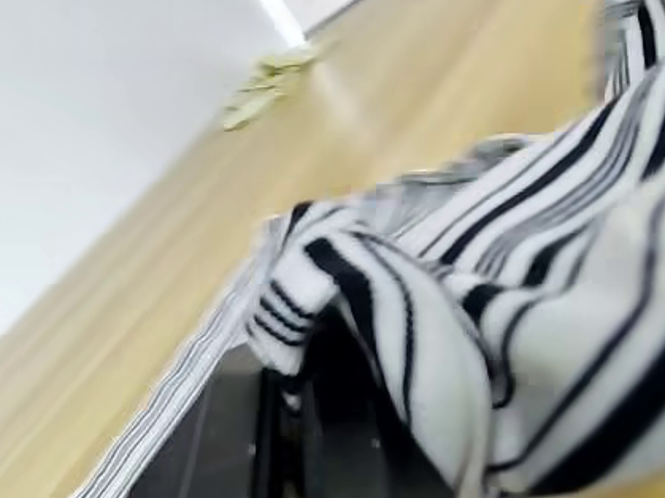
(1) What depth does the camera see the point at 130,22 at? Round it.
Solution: Its depth is about 84cm.
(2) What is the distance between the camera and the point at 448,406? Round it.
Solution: 6cm from the camera.
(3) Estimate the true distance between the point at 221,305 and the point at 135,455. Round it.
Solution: Close to 11cm.
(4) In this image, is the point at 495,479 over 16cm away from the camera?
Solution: No
